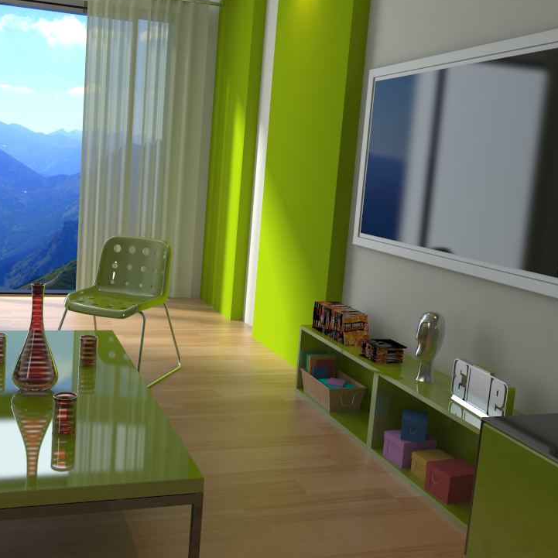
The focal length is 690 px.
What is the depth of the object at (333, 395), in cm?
364.8
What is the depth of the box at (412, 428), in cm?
292.9
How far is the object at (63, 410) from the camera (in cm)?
217.8
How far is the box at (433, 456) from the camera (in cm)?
281.1
